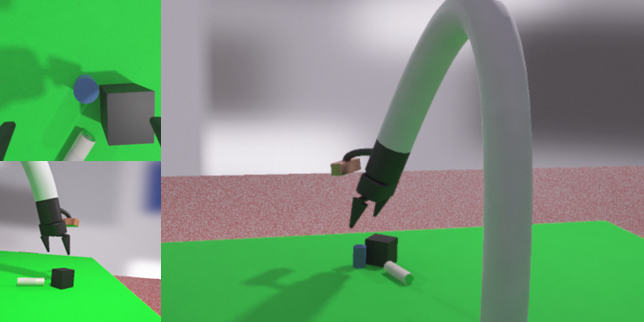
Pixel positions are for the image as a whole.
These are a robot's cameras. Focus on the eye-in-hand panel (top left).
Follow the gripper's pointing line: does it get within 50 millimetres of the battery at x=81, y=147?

No

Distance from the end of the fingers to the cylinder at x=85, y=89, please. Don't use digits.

Fifty-one millimetres

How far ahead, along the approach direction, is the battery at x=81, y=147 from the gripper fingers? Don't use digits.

Forty-two millimetres

